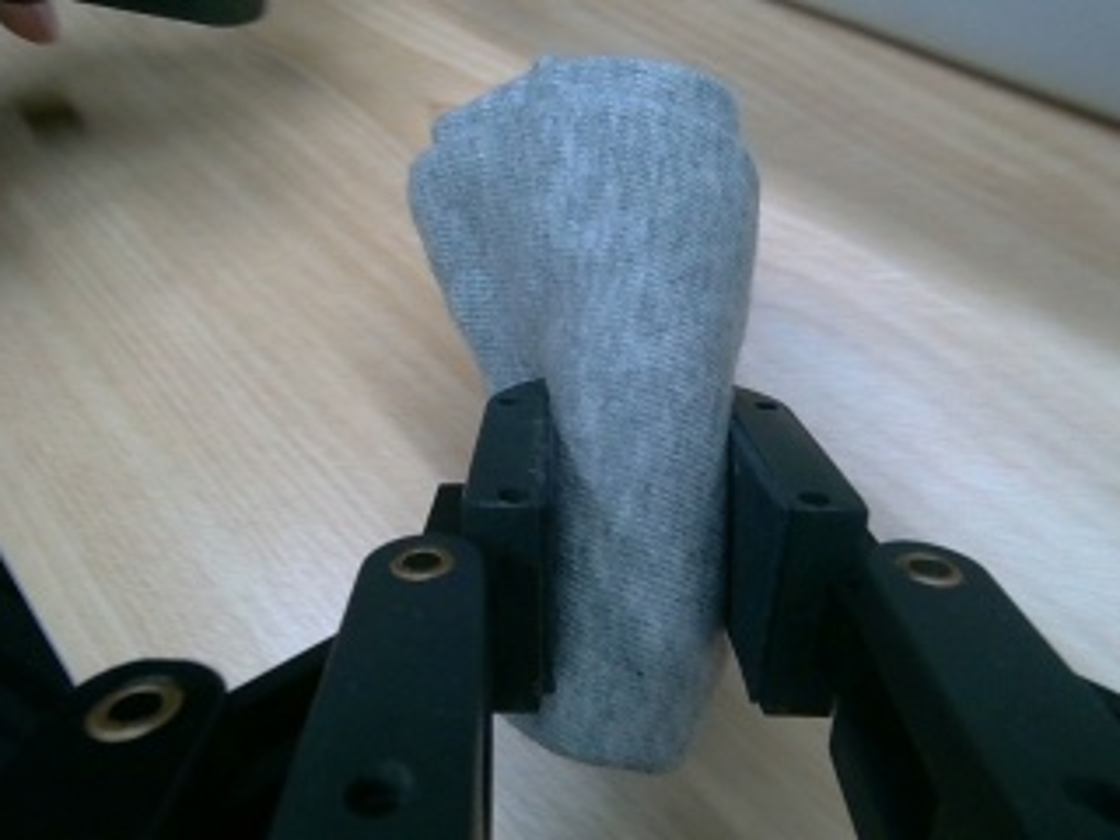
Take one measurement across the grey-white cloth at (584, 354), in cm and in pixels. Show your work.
Real span ≈ 7.9 cm
Edge pixels: (584, 61), (584, 761)
Span in pixels = 761 − 61 = 700 px
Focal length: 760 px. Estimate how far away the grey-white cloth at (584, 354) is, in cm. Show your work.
Depth = focal length × real span / span in pixels = 760 × 7.9 / 700 = 8.6 cm
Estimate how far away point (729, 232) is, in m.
0.088
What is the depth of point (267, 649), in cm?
13.8
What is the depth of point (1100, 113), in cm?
14.8
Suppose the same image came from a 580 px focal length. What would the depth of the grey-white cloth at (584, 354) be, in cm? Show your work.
Depth = focal length × real span / span in pixels = 580 × 7.9 / 700 = 6.5 cm
